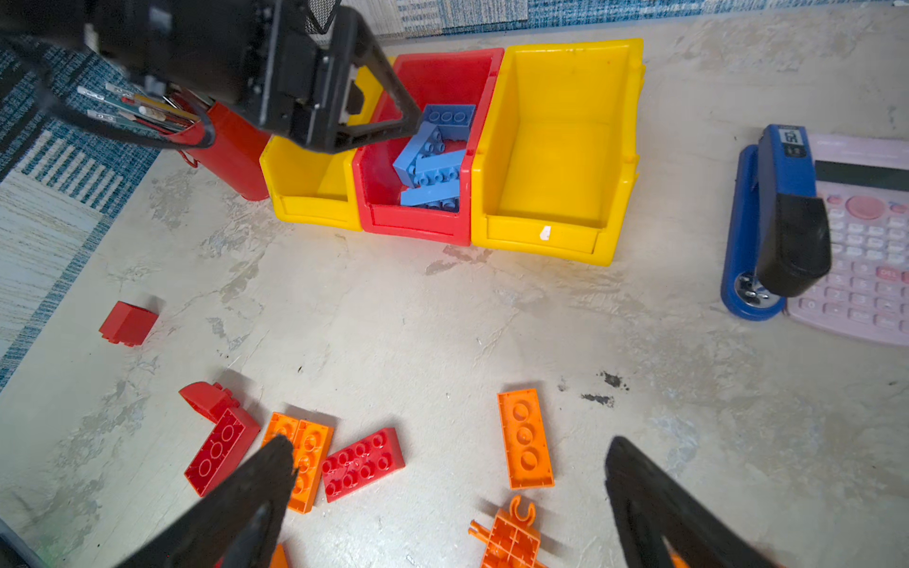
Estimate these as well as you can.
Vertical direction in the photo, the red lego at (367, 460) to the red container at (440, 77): up.
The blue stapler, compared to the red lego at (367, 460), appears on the right side in the image.
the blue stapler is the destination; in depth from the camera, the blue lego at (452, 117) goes closer
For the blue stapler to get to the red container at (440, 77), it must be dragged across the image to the left.
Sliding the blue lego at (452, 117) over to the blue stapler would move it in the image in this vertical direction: down.
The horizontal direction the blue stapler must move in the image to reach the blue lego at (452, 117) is left.
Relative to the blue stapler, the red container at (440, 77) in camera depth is farther.
